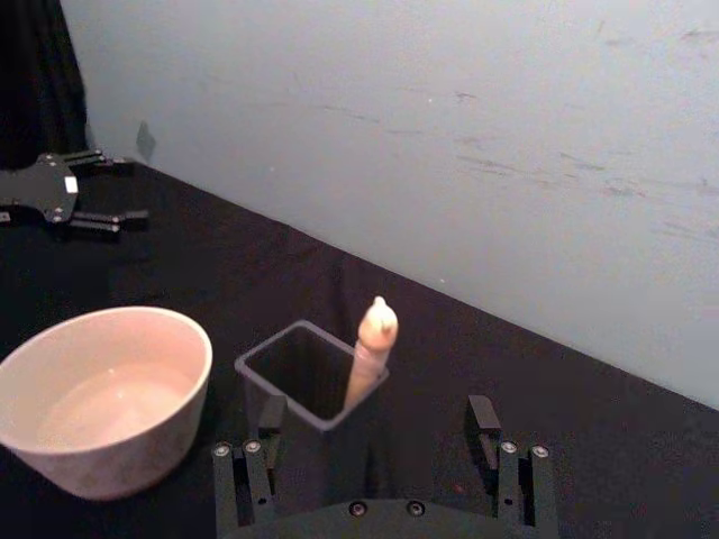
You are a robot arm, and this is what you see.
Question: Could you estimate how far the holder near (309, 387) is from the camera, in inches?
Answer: 10.6 in.

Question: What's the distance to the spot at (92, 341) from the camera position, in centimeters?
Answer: 33.0 cm.

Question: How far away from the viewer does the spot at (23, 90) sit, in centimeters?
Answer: 82.9 cm.

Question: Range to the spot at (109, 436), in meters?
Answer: 0.310 m.

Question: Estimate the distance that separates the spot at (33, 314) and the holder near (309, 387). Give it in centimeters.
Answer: 32.7 cm.

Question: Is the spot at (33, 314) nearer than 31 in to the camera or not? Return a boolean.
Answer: True

